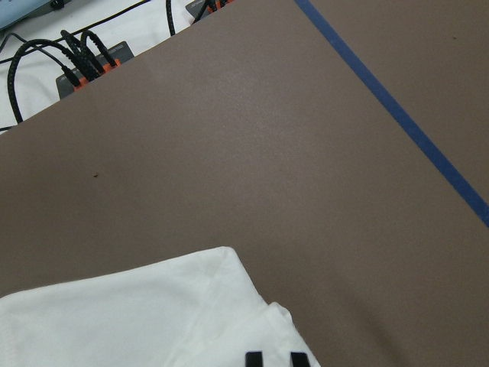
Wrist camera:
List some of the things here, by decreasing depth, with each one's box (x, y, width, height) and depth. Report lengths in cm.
- black braided cable: [80, 30, 37, 37]; 34.2 cm
- black braided cable: [7, 39, 74, 84]; 31.0 cm
- white cloth: [0, 248, 319, 119]; 22.8 cm

